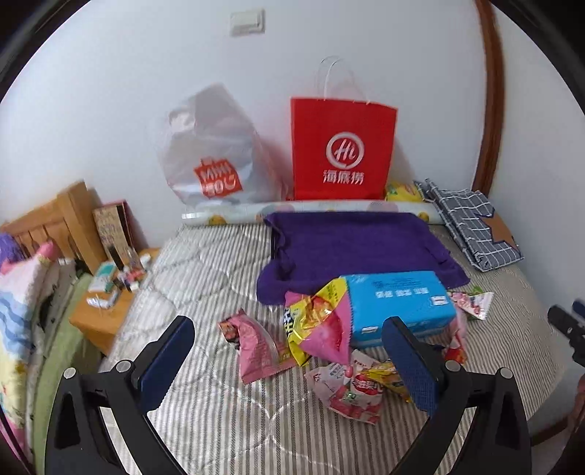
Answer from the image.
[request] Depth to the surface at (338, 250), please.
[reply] 412 mm
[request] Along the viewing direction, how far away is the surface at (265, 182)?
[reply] 477 mm
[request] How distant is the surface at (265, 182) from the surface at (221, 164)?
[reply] 107 mm
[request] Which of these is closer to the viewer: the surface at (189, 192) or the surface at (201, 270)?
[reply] the surface at (201, 270)
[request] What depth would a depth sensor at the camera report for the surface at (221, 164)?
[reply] 419 mm
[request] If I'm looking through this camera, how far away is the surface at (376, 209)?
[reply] 473 mm
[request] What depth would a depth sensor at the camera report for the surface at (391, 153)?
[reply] 439 mm
